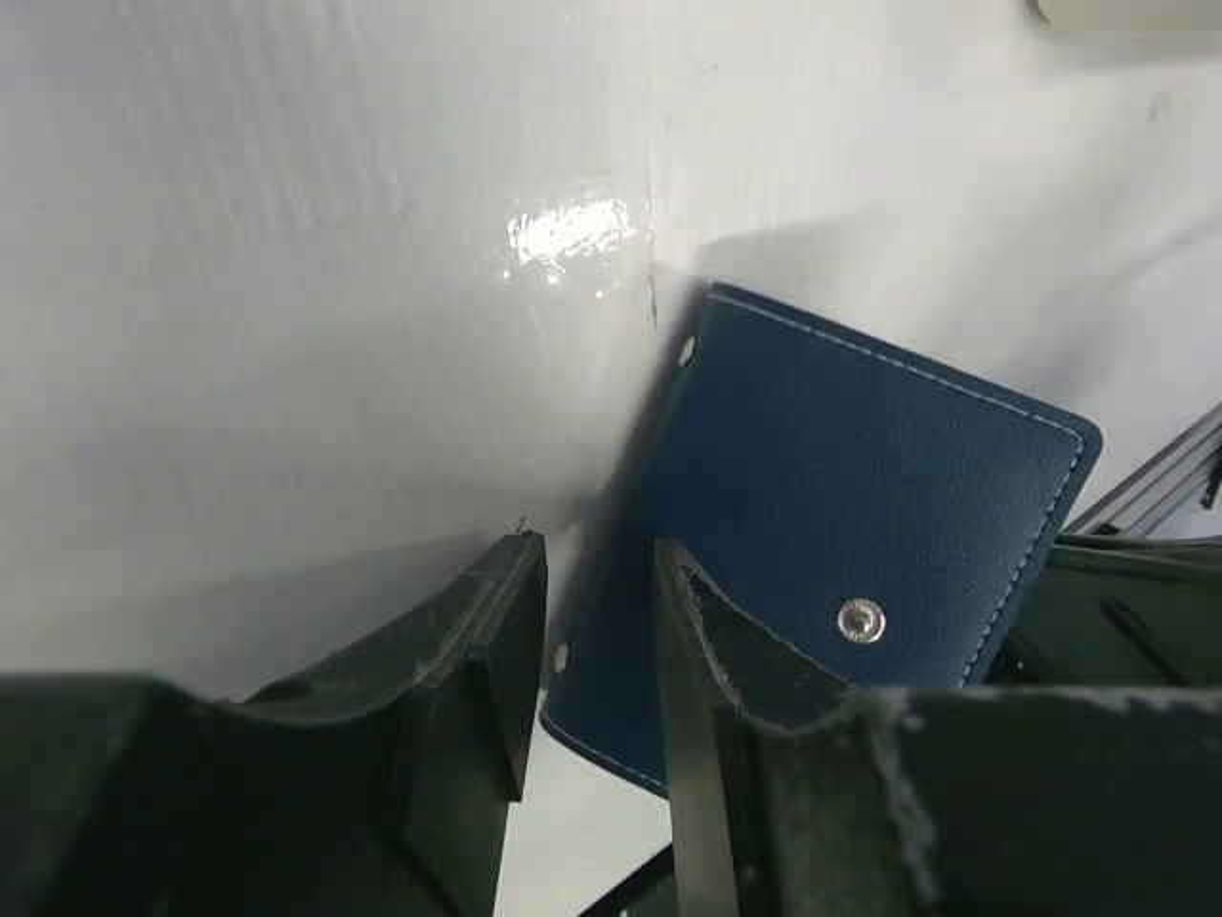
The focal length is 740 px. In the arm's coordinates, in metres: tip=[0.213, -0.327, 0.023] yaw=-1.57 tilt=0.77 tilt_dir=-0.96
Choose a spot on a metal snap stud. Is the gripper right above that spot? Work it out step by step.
Metal snap stud: at (863, 621)
Where the gripper would land: (556, 513)
Error right in the picture ≈ 0.034 m
Error up in the picture ≈ -0.011 m
Picture right, in the arm's axes = (cos(yaw), sin(yaw)) = (cos(-1.57), sin(-1.57)) = (0.001, -1.000)
Picture up, in the arm's axes = (-sin(yaw), cos(yaw)) = (1.000, 0.001)
Move = error right × picture right + error up × picture up = 0.034 × (0.001, -1.000) + (-0.011) × (1.000, 0.001) = (-0.011, -0.034) m
New position = tip + move = (0.213, -0.327) + (-0.011, -0.034) = (0.202, -0.361) m
Length of the move = √((-0.011)² + (-0.034)²) = 0.036 m
Lined up (within 0.02 m)? 0.036 ≥ 0.02, so no
